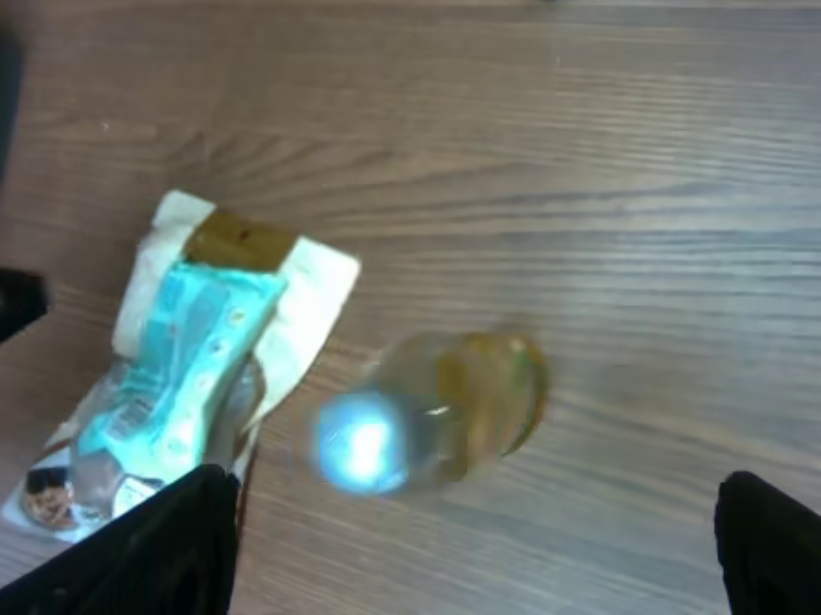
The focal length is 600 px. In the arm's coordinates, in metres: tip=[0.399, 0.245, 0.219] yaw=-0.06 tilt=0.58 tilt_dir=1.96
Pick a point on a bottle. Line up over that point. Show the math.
Bottle: pixel (433, 415)
Where the gripper would land: (612, 384)
Gap right in the image ~ -0.044 m
Gap up in the image ~ -0.001 m
Image right, in the arm's axes = (cos(yaw), sin(yaw)) = (cos(-0.06), sin(-0.06)) = (0.998, -0.060)
Image up, in the arm's axes = (-sin(yaw), cos(yaw)) = (0.060, 0.998)
Move = gap right * image right + gap up * image up = -0.044 * (0.998, -0.060) + (-0.001) * (0.060, 0.998) = (-0.044, 0.002) m
Target = tip + move = (0.399, 0.245) + (-0.044, 0.002) = (0.355, 0.247) m
Length of the move = sqrt((-0.044)**2 + 0.002**2) = 0.044 m
Lined up before moving (within 0.02 m)? 0.044 >= 0.02, so no
